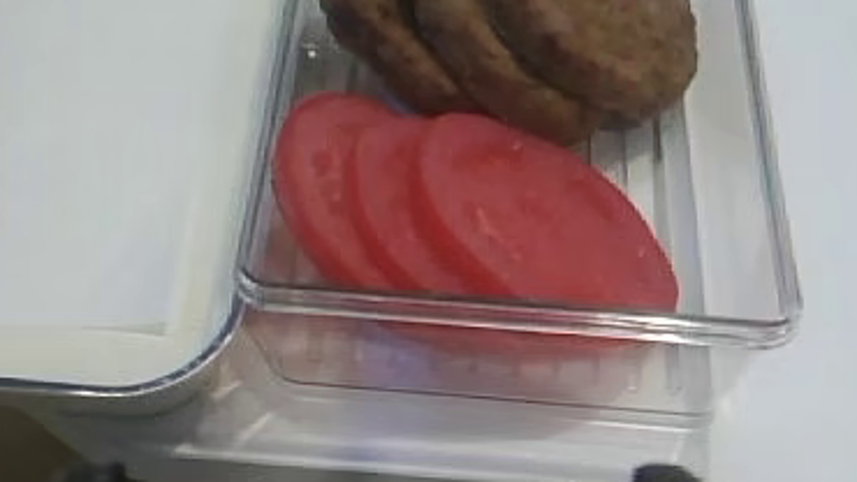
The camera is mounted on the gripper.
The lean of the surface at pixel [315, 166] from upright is 65°.
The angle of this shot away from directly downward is 38°.
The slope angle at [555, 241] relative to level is 26°.
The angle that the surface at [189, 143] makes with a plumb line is 89°.
